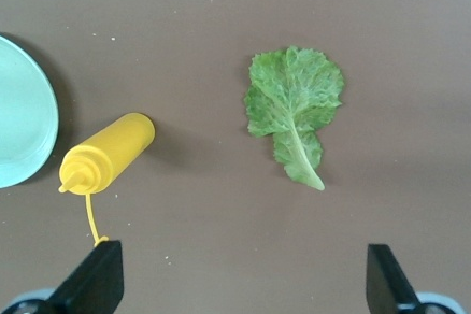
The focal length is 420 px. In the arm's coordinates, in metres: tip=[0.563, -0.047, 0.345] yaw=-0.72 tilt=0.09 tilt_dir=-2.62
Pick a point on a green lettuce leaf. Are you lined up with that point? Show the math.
Green lettuce leaf: pixel (290, 99)
Where the gripper would land: (271, 98)
Offset right in the image ≈ 0.023 m
Offset up in the image ≈ -0.001 m
Image right, in the arm's axes = (cos(yaw), sin(yaw)) = (cos(-0.72), sin(-0.72)) = (0.752, -0.659)
Image up, in the arm's axes = (-sin(yaw), cos(yaw)) = (0.659, 0.752)
Move = offset right * image right + offset up * image up = 0.023 * (0.752, -0.659) + (-0.001) * (0.659, 0.752) = (0.017, -0.016) m
New position = tip + move = (0.563, -0.047) + (0.017, -0.016) = (0.580, -0.063) m
Distance to move = sqrt(0.017^2 + (-0.016)^2) = 0.023 m
Lined up (within 0.02 m)? 0.023 >= 0.02, so no
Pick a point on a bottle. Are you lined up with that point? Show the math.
Bottle: pixel (93, 163)
Where the gripper would land: (271, 98)
Offset right in the image ≈ -0.156 m
Offset up in the image ≈ -0.034 m
Image right, in the arm's axes = (cos(yaw), sin(yaw)) = (cos(-0.72), sin(-0.72)) = (0.752, -0.659)
Image up, in the arm's axes = (-sin(yaw), cos(yaw)) = (0.659, 0.752)
Move = offset right * image right + offset up * image up = -0.156 * (0.752, -0.659) + (-0.034) * (0.659, 0.752) = (-0.140, 0.077) m
New position = tip + move = (0.563, -0.047) + (-0.140, 0.077) = (0.423, 0.030) m
Distance to move = sqrt((-0.140)^2 + 0.077^2) = 0.160 m
Lined up (within 0.02 m)? 0.160 >= 0.02, so no
